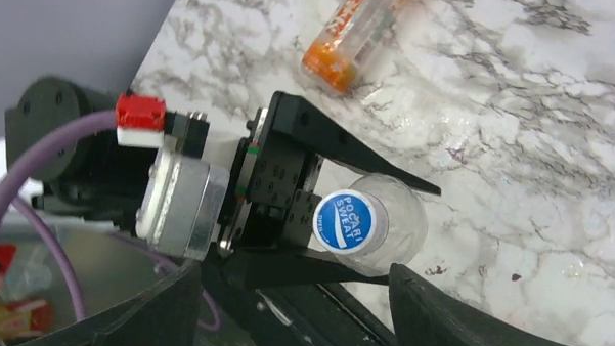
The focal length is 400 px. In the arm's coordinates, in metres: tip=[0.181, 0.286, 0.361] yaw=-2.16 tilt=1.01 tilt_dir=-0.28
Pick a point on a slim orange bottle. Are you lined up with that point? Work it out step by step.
Slim orange bottle: pixel (334, 59)
Going straight down, the gripper lands at: (364, 265)
Offset right in the picture ~ -0.099 m
Offset up in the picture ~ 0.227 m
Picture right, in the arm's axes = (cos(yaw), sin(yaw)) = (cos(-2.16), sin(-2.16)) = (-0.556, -0.831)
Picture up, in the arm's axes = (-sin(yaw), cos(yaw)) = (0.831, -0.556)
Move = offset right * picture right + offset up * picture up = -0.099 * (-0.556, -0.831) + 0.227 * (0.831, -0.556) = (0.244, -0.044) m
New position = tip + move = (0.181, 0.286) + (0.244, -0.044) = (0.425, 0.242) m
Distance to move = sqrt(0.244**2 + (-0.044)**2) = 0.248 m
Lined up (within 0.02 m)? 0.248 >= 0.02, so no
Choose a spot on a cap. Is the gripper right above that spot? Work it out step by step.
Cap: pixel (350, 218)
Going straight down, the gripper lands at: (364, 265)
Offset right in the picture ~ 0.012 m (measured in the arm's xy plane; from this camera angle, the point appears left of the landing spot)
Offset up in the picture ~ 0.022 m
Picture right, in the arm's axes = (cos(yaw), sin(yaw)) = (cos(-2.16), sin(-2.16)) = (-0.556, -0.831)
Picture up, in the arm's axes = (-sin(yaw), cos(yaw)) = (0.831, -0.556)
Move = offset right * picture right + offset up * picture up = 0.012 * (-0.556, -0.831) + 0.022 * (0.831, -0.556) = (0.012, -0.022) m
New position = tip + move = (0.181, 0.286) + (0.012, -0.022) = (0.193, 0.264) m
Distance to move = sqrt(0.012**2 + (-0.022)**2) = 0.025 m
Lined up (within 0.02 m)? 0.025 >= 0.02, so no
